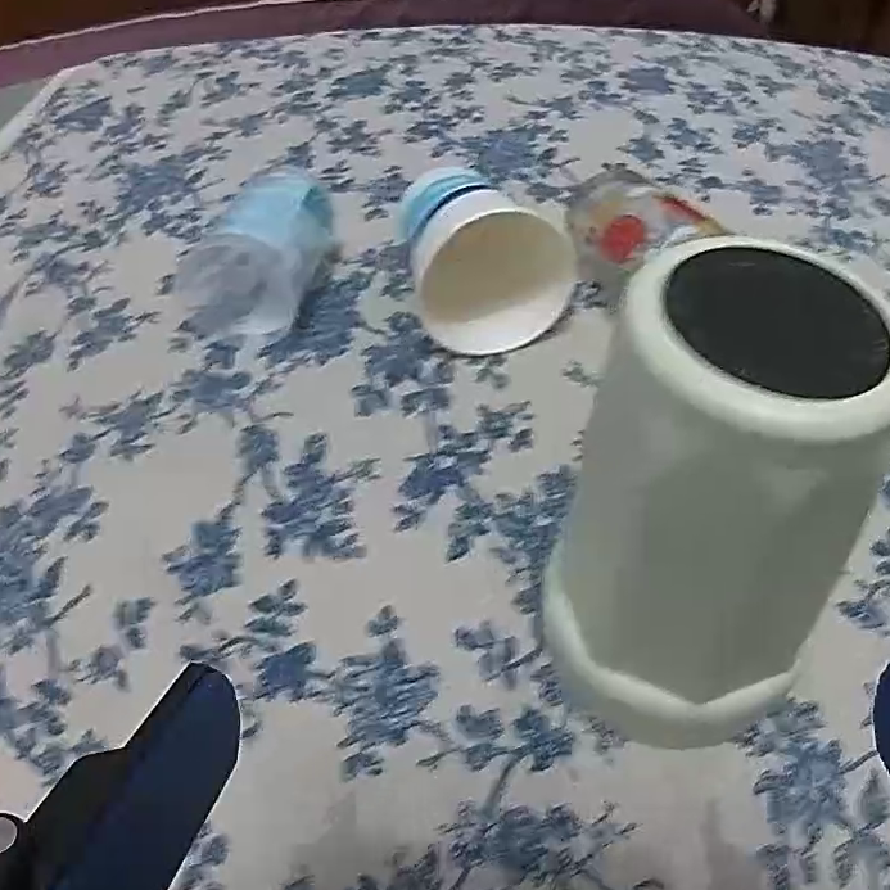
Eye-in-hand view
Q: In a depth map from this camera where larger values mean farther, would the white paper cup at pixel [493, 267] have a larger value than the cream tumbler cup at pixel [757, 384]?
A: yes
Q: Does a push to the right in the image carry the white paper cup at pixel [493, 267] away from or toward the cream tumbler cup at pixel [757, 384]?
A: toward
Q: If this photo were rotated 90 degrees clockwise, would the white paper cup at pixel [493, 267] be above or below the cream tumbler cup at pixel [757, 384]?
A: above
Q: Is `depth(the white paper cup at pixel [493, 267]) - depth(the cream tumbler cup at pixel [757, 384])` negative or positive?
A: positive
